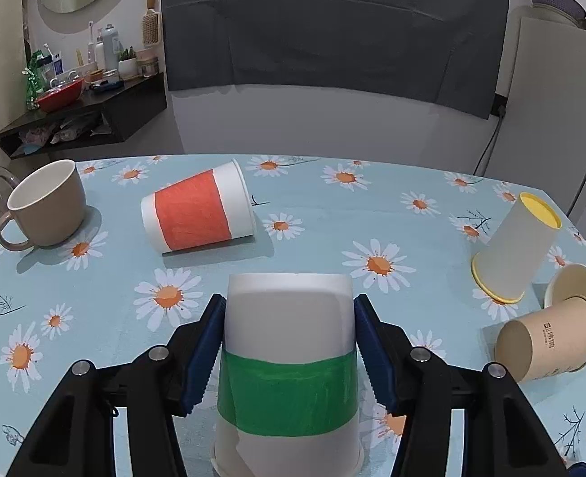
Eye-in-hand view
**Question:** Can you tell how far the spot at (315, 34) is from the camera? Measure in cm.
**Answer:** Approximately 66cm

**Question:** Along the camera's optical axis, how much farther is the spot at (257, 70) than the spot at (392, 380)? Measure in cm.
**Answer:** Approximately 68cm

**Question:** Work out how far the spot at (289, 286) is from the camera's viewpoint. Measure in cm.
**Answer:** Approximately 10cm

